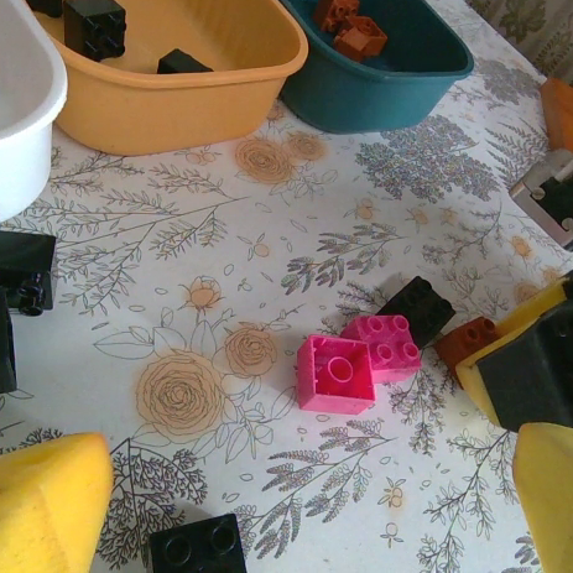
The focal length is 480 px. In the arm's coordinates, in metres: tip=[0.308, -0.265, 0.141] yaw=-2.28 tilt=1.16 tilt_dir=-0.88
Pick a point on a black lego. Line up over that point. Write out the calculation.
Black lego: at (196, 550)
Going straight down, the gripper lands at: (206, 546)
Gap right in the picture ≈ -0.003 m
Gap up in the picture ≈ -0.001 m
Picture right, in the arm's axes = (cos(yaw), sin(yaw)) = (cos(-2.28), sin(-2.28)) = (-0.651, -0.759)
Picture up, in the arm's axes = (-sin(yaw), cos(yaw)) = (0.759, -0.651)
Move = gap right × picture right + gap up × picture up = -0.003 × (-0.651, -0.759) + (-0.001) × (0.759, -0.651) = (0.001, 0.003) m
New position = tip + move = (0.308, -0.265) + (0.001, 0.003) = (0.309, -0.262) m
Length of the move = √(0.001² + 0.003²) = 0.003 m
Lined up already (within 0.02 m)? 0.003 < 0.02, so yes
